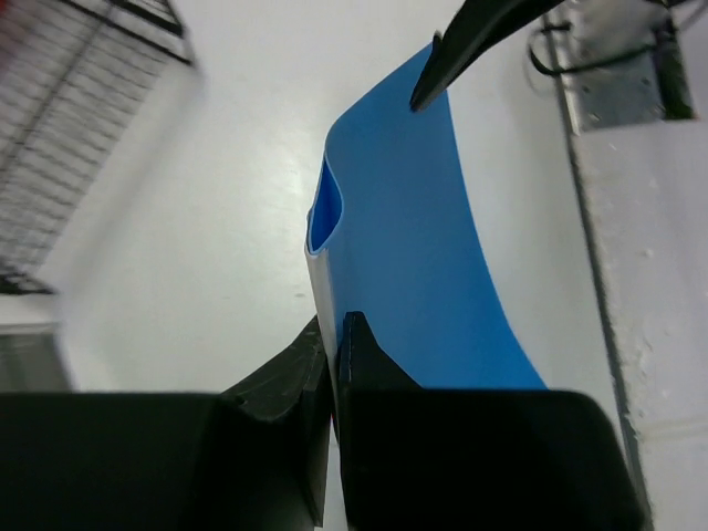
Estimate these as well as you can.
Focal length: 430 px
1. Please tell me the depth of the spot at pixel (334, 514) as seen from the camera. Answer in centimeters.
36.3
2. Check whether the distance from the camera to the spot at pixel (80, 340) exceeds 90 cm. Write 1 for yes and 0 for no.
0
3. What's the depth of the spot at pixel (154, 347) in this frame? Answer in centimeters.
37.4
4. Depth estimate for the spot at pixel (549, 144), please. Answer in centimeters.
40.7
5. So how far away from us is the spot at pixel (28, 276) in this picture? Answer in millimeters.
376
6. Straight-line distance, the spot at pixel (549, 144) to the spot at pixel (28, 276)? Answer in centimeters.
48.9
